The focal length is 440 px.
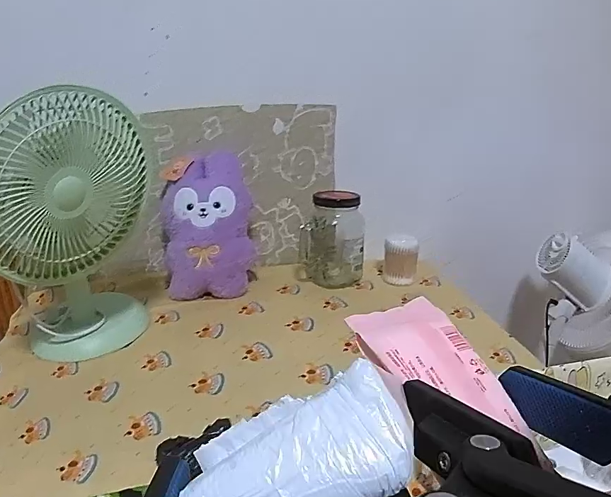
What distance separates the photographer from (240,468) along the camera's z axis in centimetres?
9.2

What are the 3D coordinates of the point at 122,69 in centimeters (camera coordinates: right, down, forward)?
(-27.1, -29.5, 60.1)

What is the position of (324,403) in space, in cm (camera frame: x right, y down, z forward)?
(0.5, 3.6, 9.8)

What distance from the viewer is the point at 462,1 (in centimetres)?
68.7

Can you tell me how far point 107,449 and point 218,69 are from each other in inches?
22.00

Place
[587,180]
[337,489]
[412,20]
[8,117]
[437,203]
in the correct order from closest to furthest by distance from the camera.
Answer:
[337,489]
[8,117]
[412,20]
[437,203]
[587,180]

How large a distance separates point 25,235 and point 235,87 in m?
0.407

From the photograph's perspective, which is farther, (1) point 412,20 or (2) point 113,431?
(1) point 412,20

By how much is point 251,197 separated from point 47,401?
1.334ft

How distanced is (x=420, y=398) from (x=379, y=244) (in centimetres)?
68.8

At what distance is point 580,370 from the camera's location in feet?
0.963

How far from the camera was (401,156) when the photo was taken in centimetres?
75.2

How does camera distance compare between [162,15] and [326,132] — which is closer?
[162,15]

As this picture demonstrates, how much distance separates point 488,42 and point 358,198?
0.436 m

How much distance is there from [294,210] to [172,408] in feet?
1.400

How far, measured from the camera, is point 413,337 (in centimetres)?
14.8

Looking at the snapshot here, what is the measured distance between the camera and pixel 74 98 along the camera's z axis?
14.85 inches

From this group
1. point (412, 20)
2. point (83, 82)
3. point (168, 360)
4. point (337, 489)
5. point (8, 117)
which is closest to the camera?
point (337, 489)

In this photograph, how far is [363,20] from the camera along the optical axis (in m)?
0.666

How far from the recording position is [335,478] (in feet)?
0.283

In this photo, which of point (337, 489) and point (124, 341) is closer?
point (337, 489)

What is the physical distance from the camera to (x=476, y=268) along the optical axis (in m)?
0.857

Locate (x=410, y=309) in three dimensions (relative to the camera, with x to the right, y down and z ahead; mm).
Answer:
(41, 23, 166)
